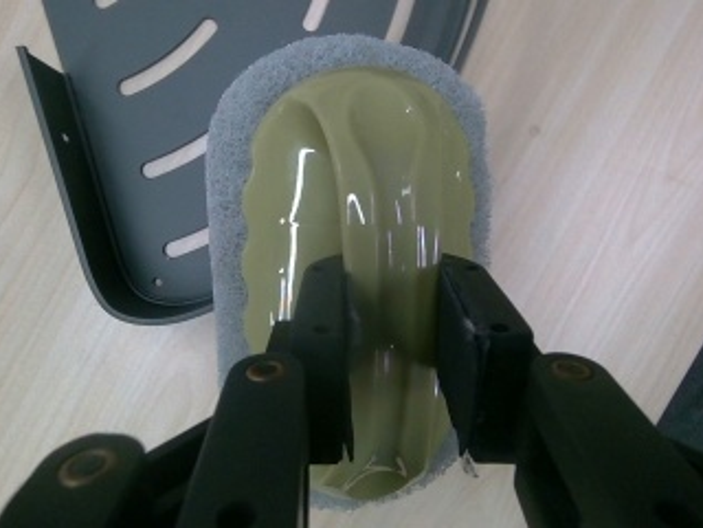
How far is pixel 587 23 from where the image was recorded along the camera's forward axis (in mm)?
252

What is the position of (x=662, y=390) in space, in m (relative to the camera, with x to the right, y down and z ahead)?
(0.182, 0.074, 0.279)

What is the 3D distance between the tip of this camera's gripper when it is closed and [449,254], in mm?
18

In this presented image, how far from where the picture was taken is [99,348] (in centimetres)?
23.9

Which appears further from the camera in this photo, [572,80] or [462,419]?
[572,80]

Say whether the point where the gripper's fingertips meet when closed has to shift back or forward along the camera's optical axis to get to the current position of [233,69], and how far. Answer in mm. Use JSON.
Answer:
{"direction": "forward", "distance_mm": 118}

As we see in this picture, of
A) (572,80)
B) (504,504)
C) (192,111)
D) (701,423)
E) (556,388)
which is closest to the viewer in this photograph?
(556,388)

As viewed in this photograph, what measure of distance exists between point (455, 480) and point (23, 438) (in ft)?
0.758

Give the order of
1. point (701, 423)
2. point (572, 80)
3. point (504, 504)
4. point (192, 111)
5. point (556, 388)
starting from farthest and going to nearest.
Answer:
point (701, 423) > point (504, 504) > point (572, 80) > point (192, 111) > point (556, 388)

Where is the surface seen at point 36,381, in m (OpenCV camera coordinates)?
(-0.159, 0.059, 0.237)

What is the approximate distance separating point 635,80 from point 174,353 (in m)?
0.285

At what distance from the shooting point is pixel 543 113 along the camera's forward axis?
254mm

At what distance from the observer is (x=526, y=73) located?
250mm

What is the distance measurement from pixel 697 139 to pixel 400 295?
0.258 meters

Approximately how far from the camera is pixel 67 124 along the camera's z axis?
0.212 metres

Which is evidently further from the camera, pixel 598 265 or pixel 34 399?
pixel 598 265

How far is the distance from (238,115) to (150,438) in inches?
7.83

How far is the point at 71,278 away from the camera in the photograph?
0.770ft

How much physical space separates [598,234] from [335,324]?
0.767 ft

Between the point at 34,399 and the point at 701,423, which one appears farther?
the point at 701,423

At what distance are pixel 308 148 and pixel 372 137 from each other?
0.046ft

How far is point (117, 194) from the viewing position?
232mm

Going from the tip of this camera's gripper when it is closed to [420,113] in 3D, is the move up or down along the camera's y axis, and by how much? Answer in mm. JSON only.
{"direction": "up", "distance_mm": 41}

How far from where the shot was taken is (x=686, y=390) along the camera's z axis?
1.154 feet

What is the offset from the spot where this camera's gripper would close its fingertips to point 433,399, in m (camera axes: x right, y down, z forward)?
(0.010, 0.023, -0.006)

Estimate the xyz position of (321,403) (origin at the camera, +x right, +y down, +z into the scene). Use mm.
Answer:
(-5, 22, 76)

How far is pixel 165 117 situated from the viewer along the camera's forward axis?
23.1 cm
